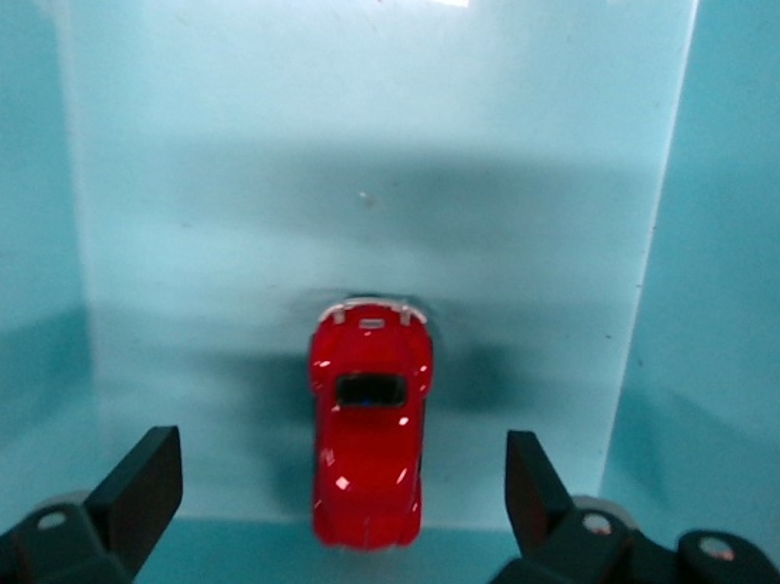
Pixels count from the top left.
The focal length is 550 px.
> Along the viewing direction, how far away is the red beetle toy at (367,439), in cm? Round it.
Roughly 19 centimetres from the viewpoint.
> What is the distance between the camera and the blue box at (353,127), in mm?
198 millimetres, roughly.
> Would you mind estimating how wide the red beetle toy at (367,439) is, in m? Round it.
Approximately 0.04 metres.
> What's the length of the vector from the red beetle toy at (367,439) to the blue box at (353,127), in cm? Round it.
About 11 centimetres.
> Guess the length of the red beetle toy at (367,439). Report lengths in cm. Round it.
About 9 centimetres.
